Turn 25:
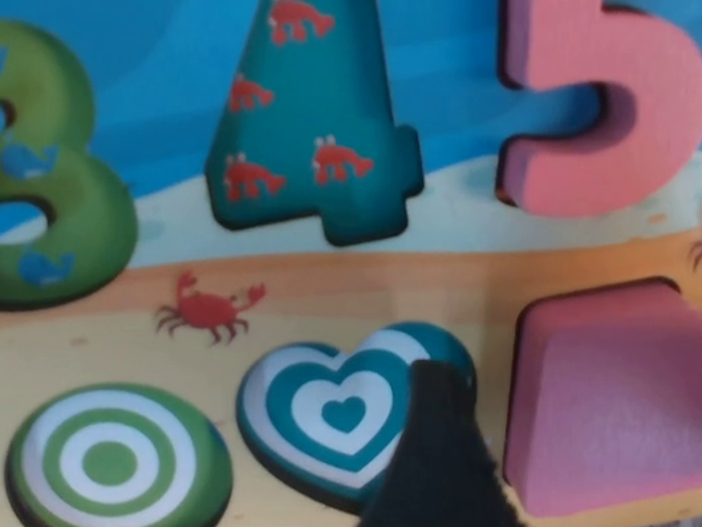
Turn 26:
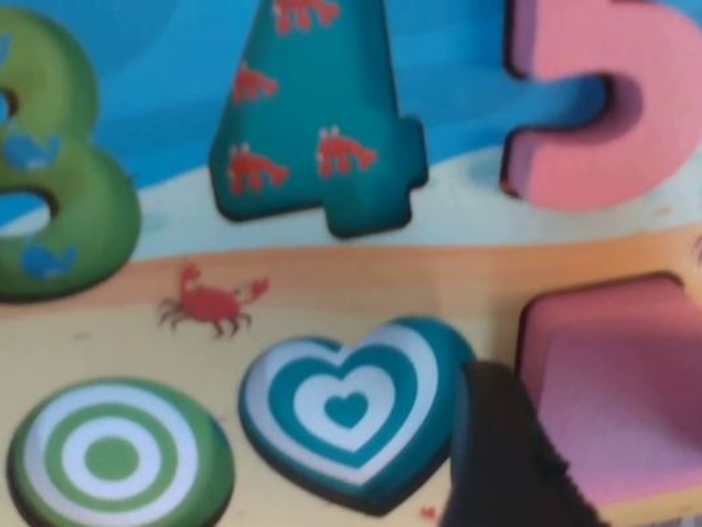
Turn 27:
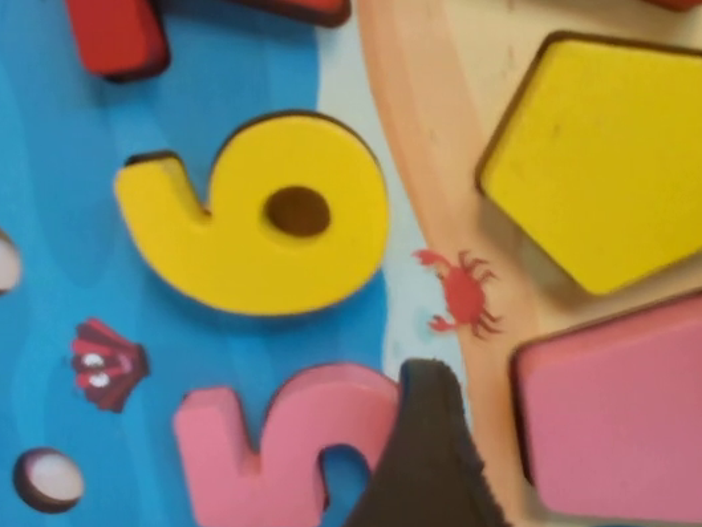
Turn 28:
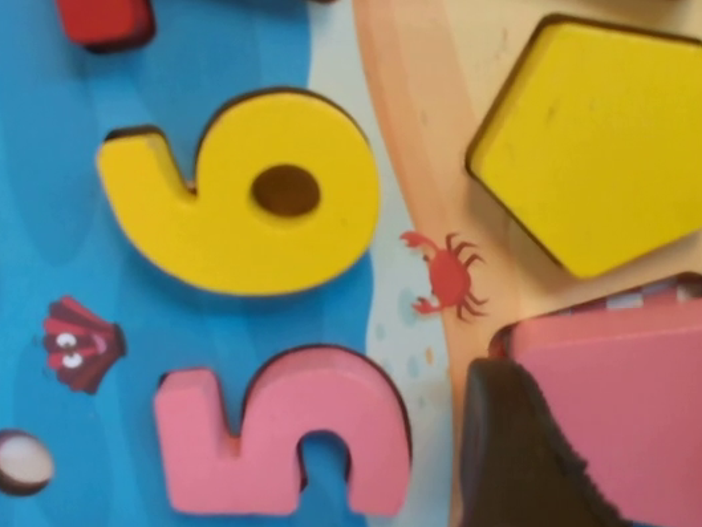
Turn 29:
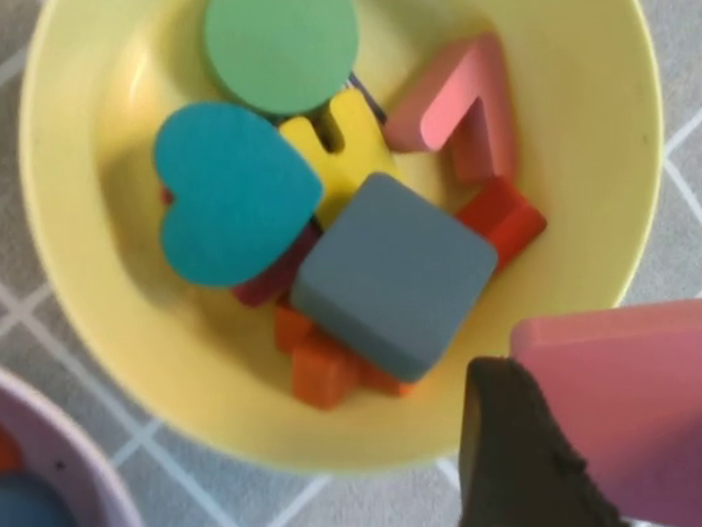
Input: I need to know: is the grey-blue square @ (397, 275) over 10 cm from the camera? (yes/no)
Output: Yes
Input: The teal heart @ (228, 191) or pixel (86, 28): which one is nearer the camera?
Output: Pixel (86, 28)
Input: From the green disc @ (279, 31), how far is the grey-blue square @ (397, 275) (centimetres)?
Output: 5.7 cm
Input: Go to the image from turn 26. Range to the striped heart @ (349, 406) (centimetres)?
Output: 12.9 cm
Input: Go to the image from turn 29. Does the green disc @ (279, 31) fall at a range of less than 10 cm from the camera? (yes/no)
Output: No
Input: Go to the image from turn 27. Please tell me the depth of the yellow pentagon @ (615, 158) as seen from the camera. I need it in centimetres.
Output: 11.1 cm
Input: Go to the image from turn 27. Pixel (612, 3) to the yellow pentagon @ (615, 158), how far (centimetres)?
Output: 2.2 cm
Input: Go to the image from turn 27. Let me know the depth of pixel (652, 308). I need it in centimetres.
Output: 12.1 cm
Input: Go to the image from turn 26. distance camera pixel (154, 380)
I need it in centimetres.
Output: 12.1 cm
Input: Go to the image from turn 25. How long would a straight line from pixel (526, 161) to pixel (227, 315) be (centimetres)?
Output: 4.8 cm
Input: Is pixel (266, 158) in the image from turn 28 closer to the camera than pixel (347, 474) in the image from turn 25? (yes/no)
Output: Yes
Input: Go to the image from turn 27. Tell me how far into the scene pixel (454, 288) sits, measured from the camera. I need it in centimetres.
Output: 12.3 cm
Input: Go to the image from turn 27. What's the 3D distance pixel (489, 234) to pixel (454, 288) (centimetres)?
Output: 1.0 cm
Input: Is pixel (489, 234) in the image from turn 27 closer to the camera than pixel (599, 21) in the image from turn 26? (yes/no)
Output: No
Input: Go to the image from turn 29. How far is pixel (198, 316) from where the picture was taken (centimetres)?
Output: 17.3 cm
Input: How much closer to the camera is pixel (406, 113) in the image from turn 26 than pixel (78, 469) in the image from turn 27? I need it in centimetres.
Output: 2.7 cm
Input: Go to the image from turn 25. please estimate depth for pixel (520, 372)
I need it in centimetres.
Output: 12.3 cm
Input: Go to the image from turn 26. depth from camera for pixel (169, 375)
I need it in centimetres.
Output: 12.1 cm
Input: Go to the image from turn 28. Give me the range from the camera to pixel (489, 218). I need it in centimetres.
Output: 12.0 cm
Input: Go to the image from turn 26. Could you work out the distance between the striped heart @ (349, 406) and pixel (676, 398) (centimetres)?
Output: 4.9 cm
